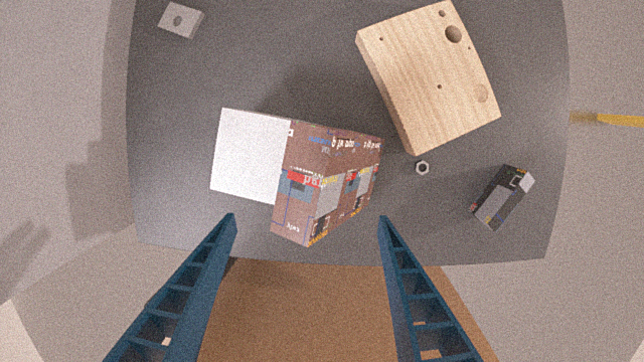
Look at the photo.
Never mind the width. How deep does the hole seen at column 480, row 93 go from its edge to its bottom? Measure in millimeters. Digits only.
4
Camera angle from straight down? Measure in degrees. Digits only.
12
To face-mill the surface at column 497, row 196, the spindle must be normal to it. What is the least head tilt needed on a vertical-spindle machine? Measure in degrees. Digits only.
90
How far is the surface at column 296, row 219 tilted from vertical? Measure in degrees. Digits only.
68
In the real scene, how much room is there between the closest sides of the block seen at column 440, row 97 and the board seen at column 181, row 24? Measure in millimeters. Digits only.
203
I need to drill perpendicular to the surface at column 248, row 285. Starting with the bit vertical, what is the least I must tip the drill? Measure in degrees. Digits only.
90
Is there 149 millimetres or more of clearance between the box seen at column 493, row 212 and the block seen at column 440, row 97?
no
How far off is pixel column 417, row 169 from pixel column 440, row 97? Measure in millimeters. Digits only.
93
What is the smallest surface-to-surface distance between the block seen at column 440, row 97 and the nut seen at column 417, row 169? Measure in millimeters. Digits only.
16
